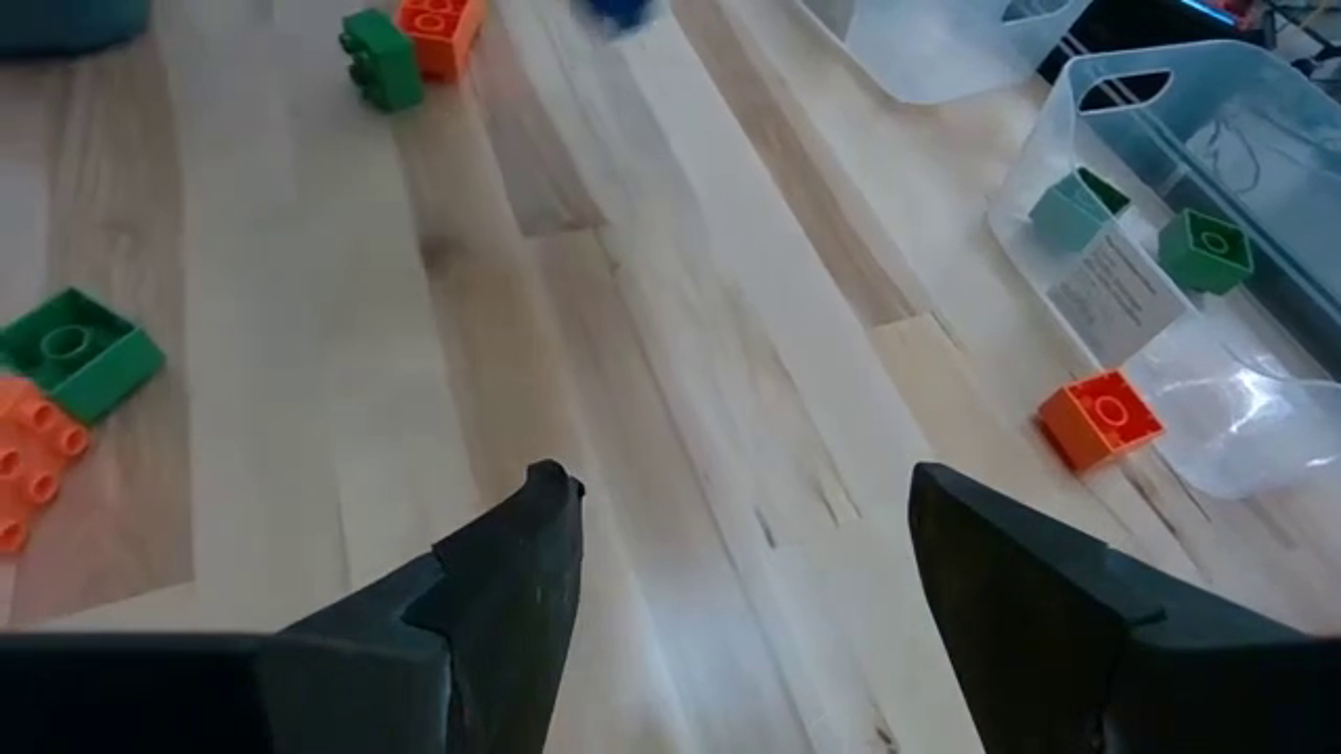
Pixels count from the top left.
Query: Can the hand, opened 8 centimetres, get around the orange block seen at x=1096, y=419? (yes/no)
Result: Yes.
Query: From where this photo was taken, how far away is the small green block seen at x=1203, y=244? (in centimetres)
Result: 33.5 centimetres.
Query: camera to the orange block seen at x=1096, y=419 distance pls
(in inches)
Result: 10.8 inches.
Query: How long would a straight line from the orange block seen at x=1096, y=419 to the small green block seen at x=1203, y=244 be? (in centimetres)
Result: 13.9 centimetres.
